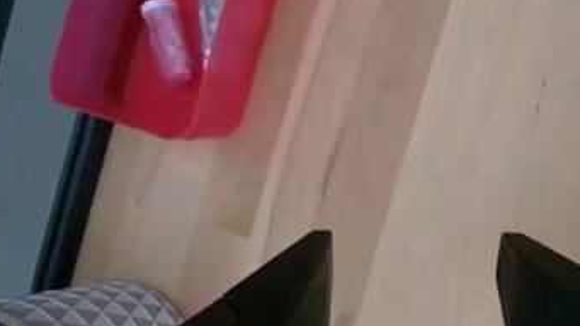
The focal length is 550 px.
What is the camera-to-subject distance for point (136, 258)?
1.479 ft

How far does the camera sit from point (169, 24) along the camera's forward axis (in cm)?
42.8

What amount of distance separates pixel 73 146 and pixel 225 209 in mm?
150

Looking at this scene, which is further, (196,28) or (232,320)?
(196,28)

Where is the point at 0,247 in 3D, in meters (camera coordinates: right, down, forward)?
(-0.729, 0.216, 1.511)

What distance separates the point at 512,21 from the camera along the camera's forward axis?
346mm

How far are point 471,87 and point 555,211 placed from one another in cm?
9.7

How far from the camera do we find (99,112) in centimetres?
41.1

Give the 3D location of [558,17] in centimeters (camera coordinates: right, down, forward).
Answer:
(17.2, -9.4, 33.4)

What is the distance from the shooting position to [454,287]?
34.8 centimetres

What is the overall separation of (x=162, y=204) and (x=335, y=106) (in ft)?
0.521

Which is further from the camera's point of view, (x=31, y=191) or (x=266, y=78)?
(x=31, y=191)

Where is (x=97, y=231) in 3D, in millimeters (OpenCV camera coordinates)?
(-153, 56, 469)

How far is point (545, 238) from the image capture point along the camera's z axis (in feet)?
1.076

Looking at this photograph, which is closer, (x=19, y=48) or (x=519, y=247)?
(x=519, y=247)

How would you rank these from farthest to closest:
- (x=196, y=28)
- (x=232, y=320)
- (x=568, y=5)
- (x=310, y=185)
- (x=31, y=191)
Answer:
(x=31, y=191), (x=196, y=28), (x=310, y=185), (x=568, y=5), (x=232, y=320)

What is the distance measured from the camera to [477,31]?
35.5cm

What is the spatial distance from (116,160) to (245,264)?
0.142 meters

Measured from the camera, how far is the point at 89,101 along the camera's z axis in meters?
0.422

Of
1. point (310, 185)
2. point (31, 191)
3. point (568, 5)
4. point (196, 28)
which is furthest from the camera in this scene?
point (31, 191)

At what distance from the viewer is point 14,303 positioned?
13.71 inches

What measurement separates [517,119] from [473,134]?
0.030 metres
